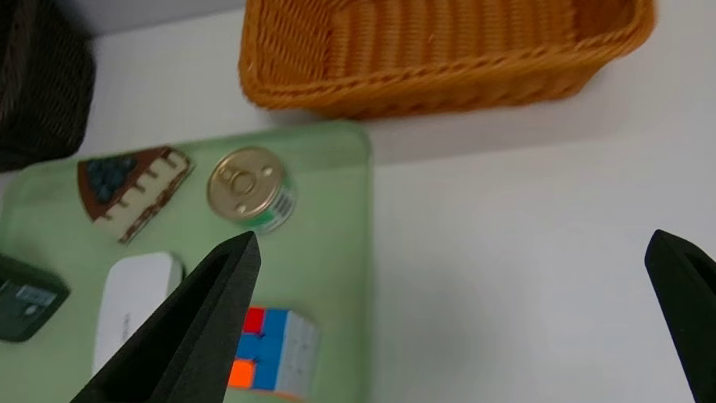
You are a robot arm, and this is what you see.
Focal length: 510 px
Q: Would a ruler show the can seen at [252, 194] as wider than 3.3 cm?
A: yes
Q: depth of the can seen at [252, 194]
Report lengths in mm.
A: 403
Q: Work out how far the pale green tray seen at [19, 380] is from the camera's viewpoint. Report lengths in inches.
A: 17.2
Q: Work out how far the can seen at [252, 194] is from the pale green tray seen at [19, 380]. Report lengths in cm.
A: 26.7
